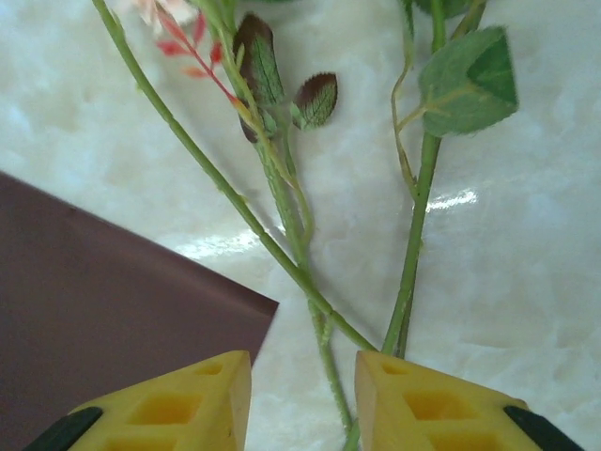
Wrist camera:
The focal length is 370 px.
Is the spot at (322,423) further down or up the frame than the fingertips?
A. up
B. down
B. down

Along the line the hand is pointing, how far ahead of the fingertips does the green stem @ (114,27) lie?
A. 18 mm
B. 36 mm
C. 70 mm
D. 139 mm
D. 139 mm

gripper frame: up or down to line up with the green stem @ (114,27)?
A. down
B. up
B. up

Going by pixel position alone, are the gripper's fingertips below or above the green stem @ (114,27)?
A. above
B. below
B. below

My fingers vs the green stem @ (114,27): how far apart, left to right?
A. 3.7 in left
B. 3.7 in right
A. 3.7 in left

